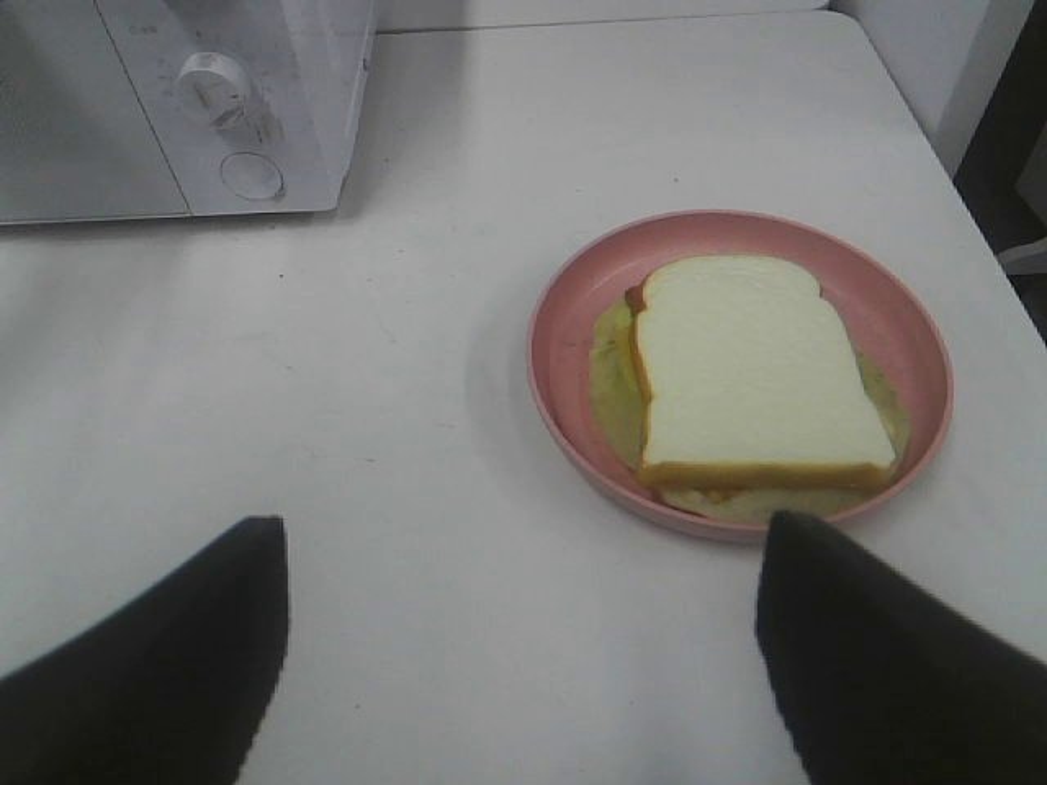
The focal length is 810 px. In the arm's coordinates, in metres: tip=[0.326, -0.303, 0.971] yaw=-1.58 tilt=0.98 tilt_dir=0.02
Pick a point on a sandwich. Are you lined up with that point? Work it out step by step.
Sandwich: pixel (756, 373)
Where the gripper would land, going straight down: below the image
Offset right in the image ~ 0.105 m
Offset up in the image ~ 0.168 m
Image right, in the arm's axes = (cos(yaw), sin(yaw)) = (cos(-1.58), sin(-1.58)) = (-0.009, -1.000)
Image up, in the arm's axes = (-sin(yaw), cos(yaw)) = (1.000, -0.009)
Move = offset right * image right + offset up * image up = 0.105 * (-0.009, -1.000) + 0.168 * (1.000, -0.009) = (0.167, -0.107) m
Target = tip + move = (0.326, -0.303) + (0.167, -0.107) = (0.493, -0.410) m
Distance to move = sqrt(0.167**2 + (-0.107)**2) = 0.198 m
Lined up (within 0.02 m)? 0.198 >= 0.02, so no
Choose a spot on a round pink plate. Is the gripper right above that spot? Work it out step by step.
Round pink plate: pixel (565, 336)
Where the gripper would land, going straight down: below the image
Offset right in the image ~ 0.021 m
Offset up in the image ~ 0.226 m
Image right, in the arm's axes = (cos(yaw), sin(yaw)) = (cos(-1.58), sin(-1.58)) = (-0.009, -1.000)
Image up, in the arm's axes = (-sin(yaw), cos(yaw)) = (1.000, -0.009)
Move = offset right * image right + offset up * image up = 0.021 * (-0.009, -1.000) + 0.226 * (1.000, -0.009) = (0.226, -0.023) m
Target = tip + move = (0.326, -0.303) + (0.226, -0.023) = (0.552, -0.326) m
Distance to move = sqrt(0.226**2 + (-0.023)**2) = 0.227 m
Lined up (within 0.02 m)? 0.227 >= 0.02, so no
